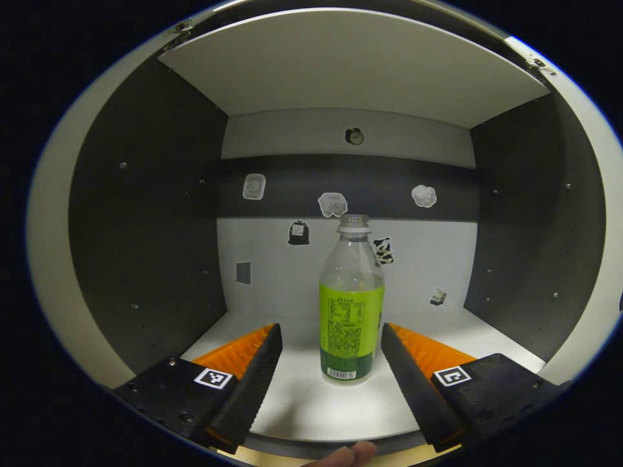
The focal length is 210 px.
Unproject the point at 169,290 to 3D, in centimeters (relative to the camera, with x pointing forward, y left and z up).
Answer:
(20.6, 18.0, -7.9)

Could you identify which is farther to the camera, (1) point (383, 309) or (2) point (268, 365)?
(1) point (383, 309)

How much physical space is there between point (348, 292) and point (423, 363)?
8.6 centimetres

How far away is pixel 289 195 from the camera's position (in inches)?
12.68

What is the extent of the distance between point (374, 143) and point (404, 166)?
0.068m

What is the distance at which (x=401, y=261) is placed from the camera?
12.79 inches

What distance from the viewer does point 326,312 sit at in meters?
0.169

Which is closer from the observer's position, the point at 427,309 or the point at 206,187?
the point at 206,187

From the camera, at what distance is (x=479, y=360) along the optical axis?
0.060 m

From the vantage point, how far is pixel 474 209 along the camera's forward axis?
310 mm

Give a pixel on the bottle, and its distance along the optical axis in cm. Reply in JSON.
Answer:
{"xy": [350, 311], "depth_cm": 15.8}

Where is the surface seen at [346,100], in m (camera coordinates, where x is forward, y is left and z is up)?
(0.282, -0.054, 0.258)

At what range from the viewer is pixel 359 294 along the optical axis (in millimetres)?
155

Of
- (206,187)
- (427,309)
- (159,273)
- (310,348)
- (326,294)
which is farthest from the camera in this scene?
(427,309)

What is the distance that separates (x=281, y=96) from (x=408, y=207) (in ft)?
0.989

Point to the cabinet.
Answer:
[143, 214]

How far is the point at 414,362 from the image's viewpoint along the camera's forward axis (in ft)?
0.279

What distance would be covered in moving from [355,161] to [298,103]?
0.157 meters

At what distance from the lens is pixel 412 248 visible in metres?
0.322
